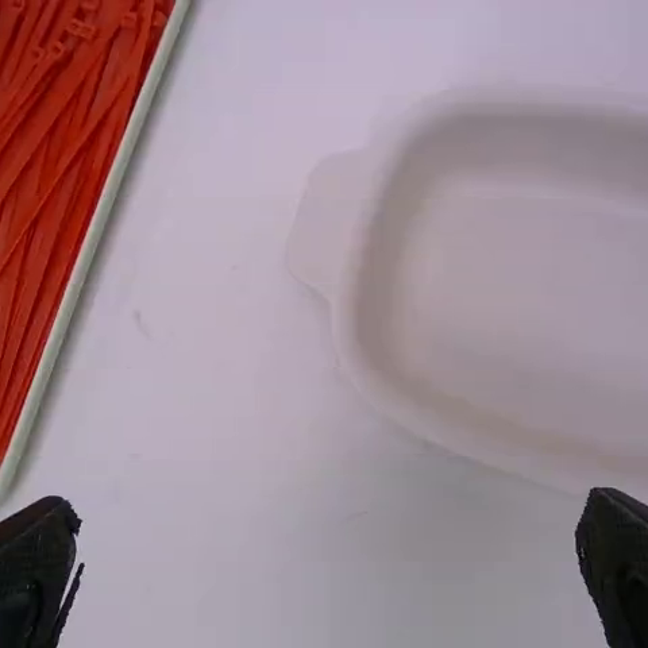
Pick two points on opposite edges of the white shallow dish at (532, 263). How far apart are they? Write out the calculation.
Actual size ≈ 14.6 cm
Edge pixels: (519, 474), (530, 97)
Apparent size = √((530 − 519)² + (474 − 97)²) = 377 px
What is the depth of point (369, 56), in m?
0.266
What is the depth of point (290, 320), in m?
0.248
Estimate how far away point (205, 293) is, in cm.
25.7
